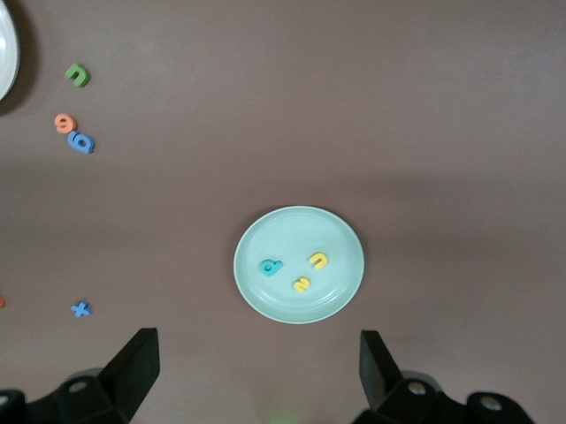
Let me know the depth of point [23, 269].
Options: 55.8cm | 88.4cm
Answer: 55.8cm
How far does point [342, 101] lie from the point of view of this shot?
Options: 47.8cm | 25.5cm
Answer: 47.8cm
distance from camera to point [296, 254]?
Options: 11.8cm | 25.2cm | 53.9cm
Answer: 53.9cm
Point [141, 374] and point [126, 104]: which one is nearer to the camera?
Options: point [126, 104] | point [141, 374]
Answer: point [141, 374]
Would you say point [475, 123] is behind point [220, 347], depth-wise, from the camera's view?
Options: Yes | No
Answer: No
